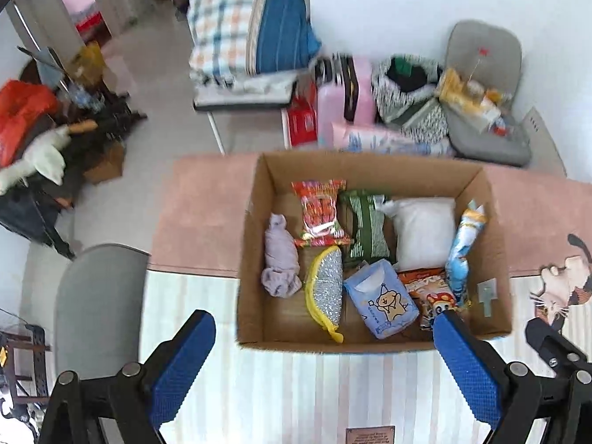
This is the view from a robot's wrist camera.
Would the blue tissue pack go between two walls 8.8 cm apart?
(A) No
(B) Yes
B
Of the red snack packet @ 321,211 and the open cardboard box, which lies nearer to the camera?
(A) the red snack packet
(B) the open cardboard box
B
More than 2 cm wide: is that true of the yellow-rimmed silver pouch?
(A) No
(B) Yes
B
In terms of distance to the camera, which is greater: the grey floor chair or the white pillow-like bag @ 425,233?
(A) the grey floor chair
(B) the white pillow-like bag
A
Which one is closer up, the green packet @ 368,224 or the pink suitcase?
(A) the green packet
(B) the pink suitcase
A
farther from camera: the patterned bag @ 409,88 or the yellow-rimmed silver pouch?
(A) the patterned bag
(B) the yellow-rimmed silver pouch
A
